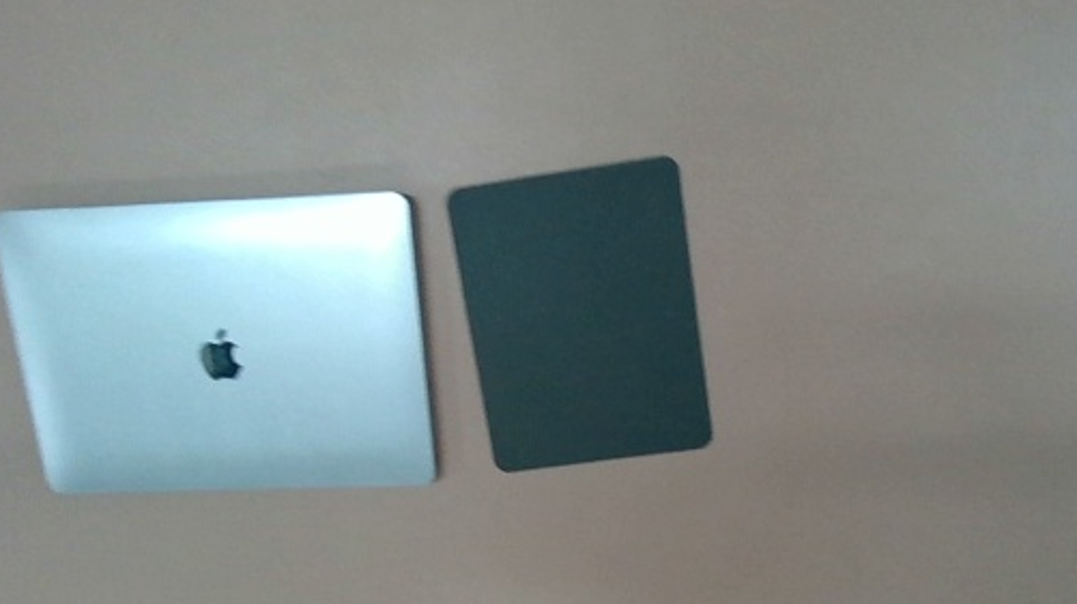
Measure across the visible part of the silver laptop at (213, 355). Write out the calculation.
Physical size ≈ 21.2 cm
Endpoints: (206, 203), (220, 489)
Size in pixels = √((220 − 206)² + (489 − 203)²) = 286 px
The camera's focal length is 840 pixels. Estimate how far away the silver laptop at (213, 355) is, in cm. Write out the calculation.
Depth = focal length × physical size / size in pixels = 840 × 21.2 / 286 = 62.3 cm
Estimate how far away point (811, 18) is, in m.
0.546
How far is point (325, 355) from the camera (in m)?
0.603
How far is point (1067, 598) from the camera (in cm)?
63.3
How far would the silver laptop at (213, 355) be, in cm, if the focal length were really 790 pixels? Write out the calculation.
Depth = focal length × physical size / size in pixels = 790 × 21.2 / 286 = 58.6 cm
